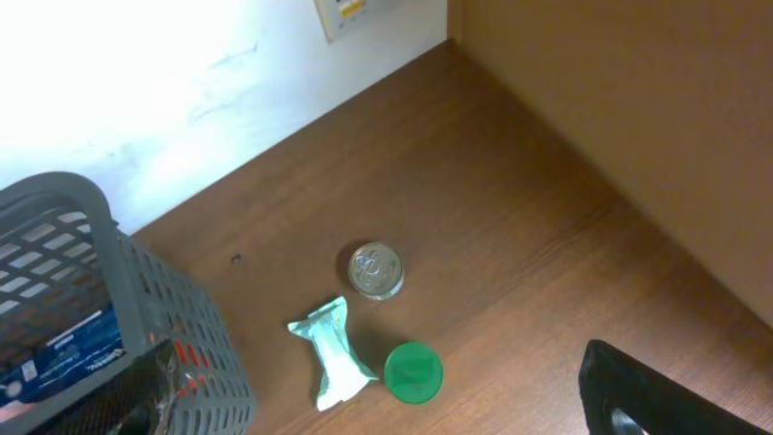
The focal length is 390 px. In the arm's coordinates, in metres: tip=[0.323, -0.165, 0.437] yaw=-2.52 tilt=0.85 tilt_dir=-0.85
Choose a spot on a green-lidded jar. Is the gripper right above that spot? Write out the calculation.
Green-lidded jar: pixel (414, 366)
Going straight down, the gripper lands at: (420, 382)
Gap right in the image ≈ -0.006 m
Gap up in the image ≈ 0.015 m
Image right, in the arm's axes = (cos(yaw), sin(yaw)) = (cos(-2.52), sin(-2.52)) = (-0.813, -0.582)
Image up, in the arm's axes = (-sin(yaw), cos(yaw)) = (0.582, -0.813)
Move = gap right · image right + gap up · image up = -0.006 · (-0.813, -0.582) + 0.015 · (0.582, -0.813) = (0.014, -0.009) m
New position = tip + move = (0.323, -0.165) + (0.014, -0.009) = (0.337, -0.174) m
Distance to move = √(0.014² + (-0.009)²) = 0.017 m
Lined up (within 0.02 m)? 0.017 < 0.02, so yes
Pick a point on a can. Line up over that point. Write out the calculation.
Can: pixel (377, 273)
Going straight down, the gripper lands at: (420, 382)
Gap right in the image ≈ -0.057 m
Gap up in the image ≈ 0.137 m
Image right, in the arm's axes = (cos(yaw), sin(yaw)) = (cos(-2.52), sin(-2.52)) = (-0.813, -0.582)
Image up, in the arm's axes = (-sin(yaw), cos(yaw)) = (0.582, -0.813)
Move = gap right · image right + gap up · image up = -0.057 · (-0.813, -0.582) + 0.137 · (0.582, -0.813) = (0.126, -0.078) m
New position = tip + move = (0.323, -0.165) + (0.126, -0.078) = (0.449, -0.243) m
Distance to move = √(0.126² + (-0.078)²) = 0.148 m
Lined up before moving (within 0.02 m)? 0.148 ≥ 0.02, so no
